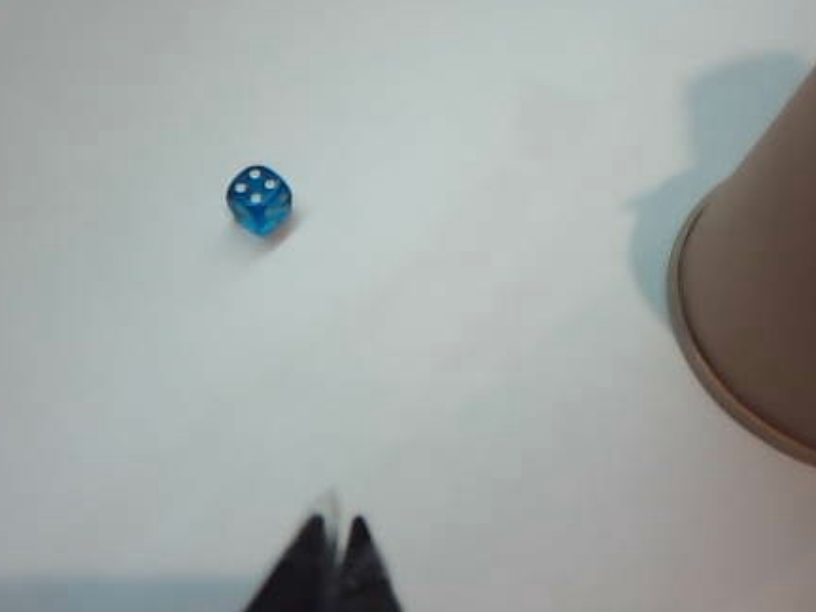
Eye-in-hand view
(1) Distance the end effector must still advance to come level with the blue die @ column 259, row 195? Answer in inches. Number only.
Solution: 4.4
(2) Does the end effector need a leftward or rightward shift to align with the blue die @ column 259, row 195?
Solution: left
